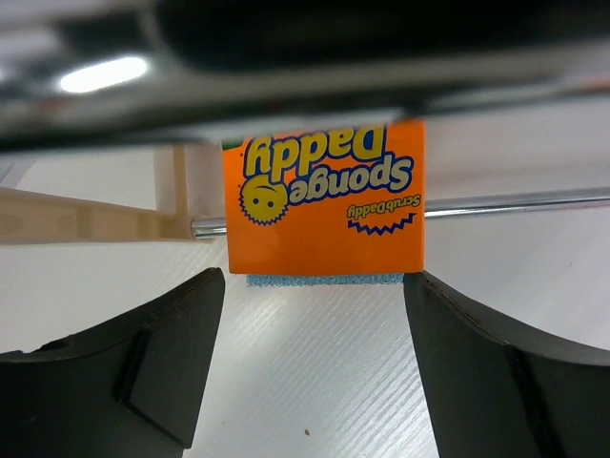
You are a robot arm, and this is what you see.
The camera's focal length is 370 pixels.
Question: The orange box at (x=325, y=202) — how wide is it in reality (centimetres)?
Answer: 4.7cm

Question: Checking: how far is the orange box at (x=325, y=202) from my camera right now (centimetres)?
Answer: 12.2cm

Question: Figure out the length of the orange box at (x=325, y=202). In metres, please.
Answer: 0.067m

